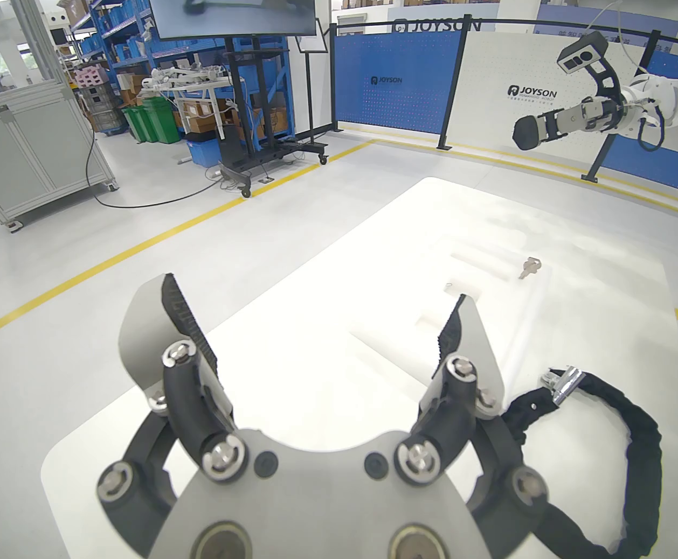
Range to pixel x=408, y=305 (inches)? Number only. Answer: 14.9
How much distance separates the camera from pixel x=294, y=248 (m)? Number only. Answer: 1.570
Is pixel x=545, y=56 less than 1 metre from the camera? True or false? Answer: False.
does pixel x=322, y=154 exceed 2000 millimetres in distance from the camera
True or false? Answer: True.
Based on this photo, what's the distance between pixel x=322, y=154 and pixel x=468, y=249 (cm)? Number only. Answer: 247.9
